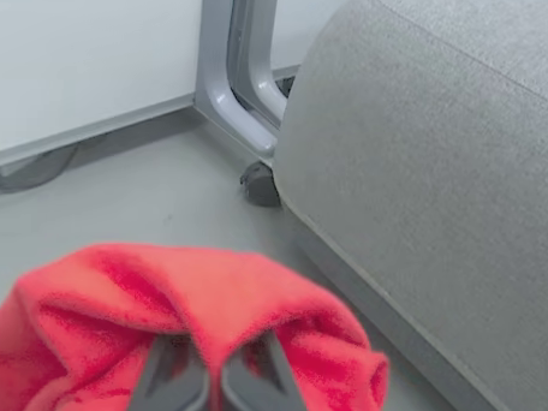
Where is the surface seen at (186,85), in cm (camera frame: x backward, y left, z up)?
(-82.5, 12.1, 16.5)

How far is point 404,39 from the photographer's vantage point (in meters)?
0.487

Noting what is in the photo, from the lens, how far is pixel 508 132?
423mm

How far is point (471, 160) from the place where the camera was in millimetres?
441

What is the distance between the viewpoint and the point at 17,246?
2.233 ft

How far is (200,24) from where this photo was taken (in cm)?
77.5

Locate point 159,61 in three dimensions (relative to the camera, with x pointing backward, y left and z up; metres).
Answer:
(-0.764, 0.148, 0.184)

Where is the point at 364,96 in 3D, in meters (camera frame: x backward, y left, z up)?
(-0.508, -0.075, 0.090)

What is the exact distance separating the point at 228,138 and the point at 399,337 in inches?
18.07

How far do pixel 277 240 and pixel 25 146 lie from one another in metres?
0.333

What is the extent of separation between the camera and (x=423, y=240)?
490mm

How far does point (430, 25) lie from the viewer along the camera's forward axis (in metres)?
0.482

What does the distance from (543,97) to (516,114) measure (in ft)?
0.065

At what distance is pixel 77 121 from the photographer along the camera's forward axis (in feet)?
2.405

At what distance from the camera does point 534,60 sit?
0.434 m

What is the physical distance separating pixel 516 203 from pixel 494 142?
46 millimetres
